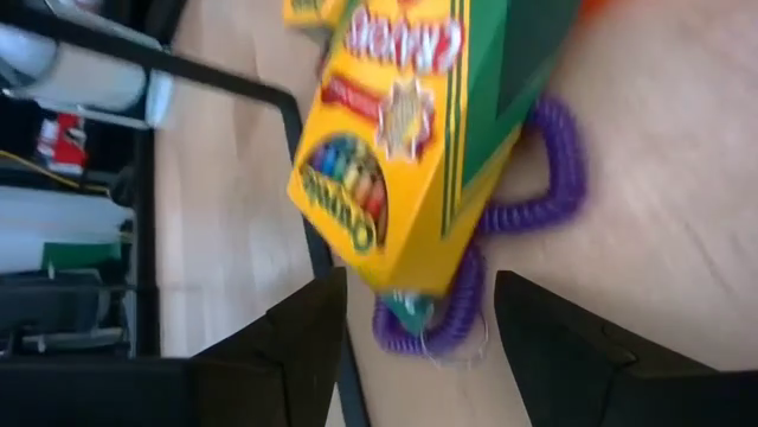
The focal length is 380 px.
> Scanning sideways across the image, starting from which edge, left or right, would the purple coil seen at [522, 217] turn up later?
left
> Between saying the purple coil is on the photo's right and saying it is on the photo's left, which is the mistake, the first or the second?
the second
